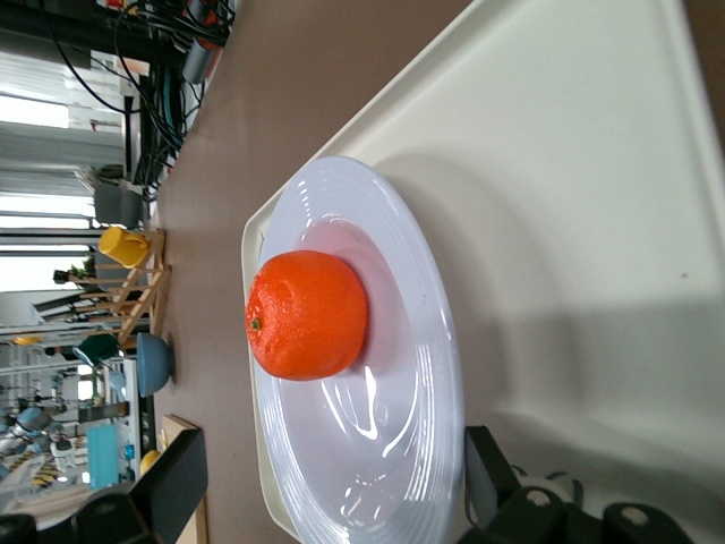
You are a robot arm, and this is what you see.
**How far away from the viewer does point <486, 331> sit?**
Roughly 18.3 centimeters.

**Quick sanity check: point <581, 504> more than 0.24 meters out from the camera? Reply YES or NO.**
NO

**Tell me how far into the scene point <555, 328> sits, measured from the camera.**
That's 15.6 centimeters.

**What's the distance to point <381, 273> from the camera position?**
I'd estimate 23.1 centimeters.

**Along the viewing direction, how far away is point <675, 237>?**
12.3 centimeters.

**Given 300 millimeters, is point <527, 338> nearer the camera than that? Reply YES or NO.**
YES

